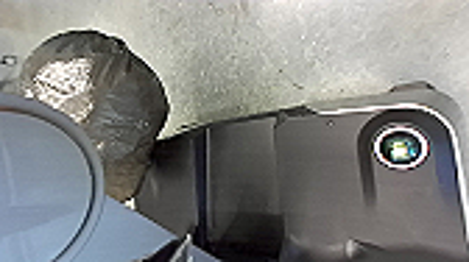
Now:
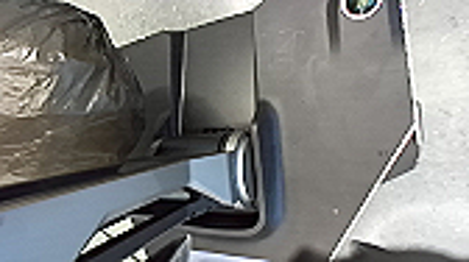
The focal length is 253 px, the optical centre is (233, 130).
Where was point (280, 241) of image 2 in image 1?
out of view
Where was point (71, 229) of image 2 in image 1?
out of view
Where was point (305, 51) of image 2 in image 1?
[334, 194]
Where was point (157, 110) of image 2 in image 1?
[186, 222]
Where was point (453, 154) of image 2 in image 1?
out of view
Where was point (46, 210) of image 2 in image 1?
out of view
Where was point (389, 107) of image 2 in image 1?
out of view
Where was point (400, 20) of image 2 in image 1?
[455, 179]
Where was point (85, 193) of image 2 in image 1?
out of view
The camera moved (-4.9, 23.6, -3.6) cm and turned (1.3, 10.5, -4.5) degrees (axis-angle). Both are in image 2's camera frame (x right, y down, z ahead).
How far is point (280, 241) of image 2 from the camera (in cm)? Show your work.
Same point in image 1: out of view, so can't triangulate
Depth by eye ~ 39.7 cm
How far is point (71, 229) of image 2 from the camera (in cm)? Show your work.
Same point in image 1: out of view, so can't triangulate
Depth by eye ~ 17.4 cm
